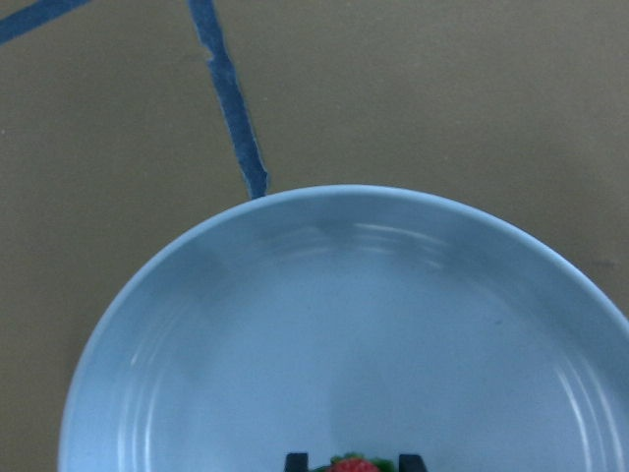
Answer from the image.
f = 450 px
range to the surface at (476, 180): 6.2 in
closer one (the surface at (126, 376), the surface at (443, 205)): the surface at (443, 205)
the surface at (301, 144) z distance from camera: 6.6 in
